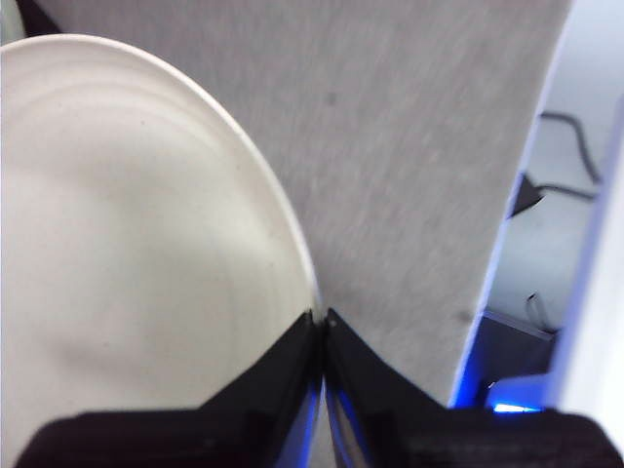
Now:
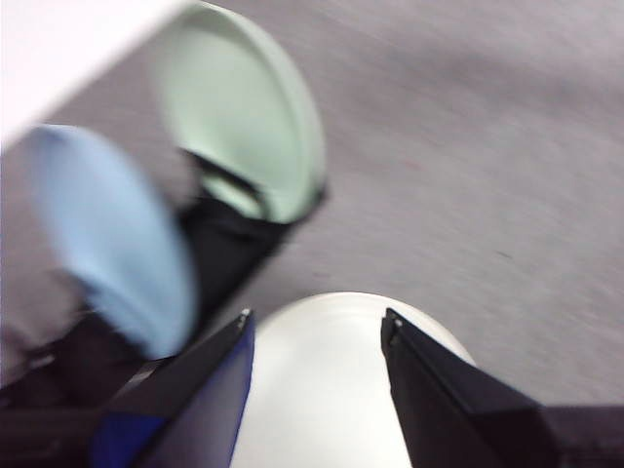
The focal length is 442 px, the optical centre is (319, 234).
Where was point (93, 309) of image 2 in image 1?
out of view
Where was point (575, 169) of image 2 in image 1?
out of view
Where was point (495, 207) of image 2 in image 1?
[321, 37]
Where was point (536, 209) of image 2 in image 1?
[371, 32]
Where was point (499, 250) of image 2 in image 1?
[332, 96]
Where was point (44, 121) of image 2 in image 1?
out of view
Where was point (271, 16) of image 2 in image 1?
out of view
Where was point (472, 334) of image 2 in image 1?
[311, 215]
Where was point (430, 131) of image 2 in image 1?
out of view
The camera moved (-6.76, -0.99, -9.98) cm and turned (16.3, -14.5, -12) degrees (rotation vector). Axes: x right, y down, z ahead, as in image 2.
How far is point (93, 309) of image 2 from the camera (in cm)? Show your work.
In image 1: out of view, so can't triangulate
Depth by eye ≈ 42.8 cm
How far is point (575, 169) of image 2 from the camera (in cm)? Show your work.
In image 1: out of view, so can't triangulate
Depth by eye ≈ 44.0 cm
